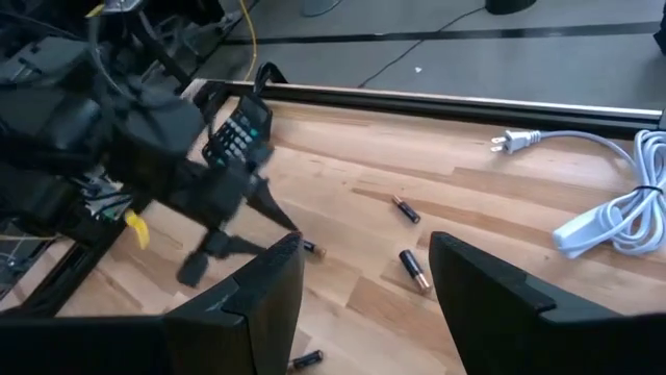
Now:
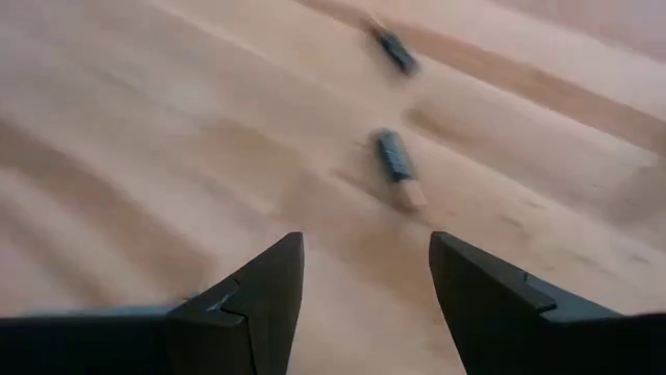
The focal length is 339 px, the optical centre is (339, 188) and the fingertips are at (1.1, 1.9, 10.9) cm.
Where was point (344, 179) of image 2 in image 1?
[387, 280]
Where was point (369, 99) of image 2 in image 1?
[397, 236]
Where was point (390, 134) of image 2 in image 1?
[409, 251]
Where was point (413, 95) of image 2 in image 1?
[419, 232]
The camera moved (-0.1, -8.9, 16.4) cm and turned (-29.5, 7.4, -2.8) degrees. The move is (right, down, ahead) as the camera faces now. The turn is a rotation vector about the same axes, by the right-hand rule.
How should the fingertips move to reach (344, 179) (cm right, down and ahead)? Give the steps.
Match in image 1: (387, 280)
Lens distortion: small
With the camera's turn undone = (387, 280) rotated by (29.5, -7.4, 2.8) degrees = (342, 102)
Disparity in y = 102 − 179 = -77 px
Pixels from centre = 102 − 188 = -86 px
Depth = (focal length × move down − pixels from centre × move ahead) ÷ disparity = (339 × (-8.9) − (-86) × 16.4) ÷ (-77) = (-3017.1 − (-1410.4)) ÷ (-77) = -1606.7 ÷ (-77) = 20.9 cm
Right of the camera = (x − centre x) × depth ÷ focal length = (344 − 339) × 20.9 ÷ 339 = 0.3 cm
Down from the camera = (y − centre y) × depth ÷ focal length = (179 − 188) × 20.9 ÷ 339 = -0.6 cm
Offset = (right, down, depth) − fingertips = (0.3, -0.6, 20.9) − (1.1, 1.9, 10.9) = (-0.8, -2.5, 10.0) cm
If I closed now, would that point be between the fingertips? no
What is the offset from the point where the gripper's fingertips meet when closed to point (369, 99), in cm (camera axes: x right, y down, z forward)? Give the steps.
Match in image 1: (397, 236)
Lens distortion: small
With the camera's turn undone = (397, 236) rotated by (29.5, -7.4, 2.8) degrees = (356, 57)
Disparity in y = 57 − 99 = -42 px
Pixels from centre = 57 − 188 = -131 px
Depth = (focal length × move down − pixels from centre × move ahead) ÷ disparity = (339 × (-8.9) − (-131) × 16.4) ÷ (-42) = (-3017.1 − (-2148.4)) ÷ (-42) = -868.7 ÷ (-42) = 20.7 cm
Right of the camera = (x − centre x) × depth ÷ focal length = (369 − 339) × 20.7 ÷ 339 = 1.8 cm
Down from the camera = (y − centre y) × depth ÷ focal length = (99 − 188) × 20.7 ÷ 339 = -5.4 cm
Offset = (right, down, depth) − fingertips = (1.8, -5.4, 20.7) − (1.1, 1.9, 10.9) = (0.7, -7.3, 9.8) cm
If I closed now, would that point be between the fingertips? no
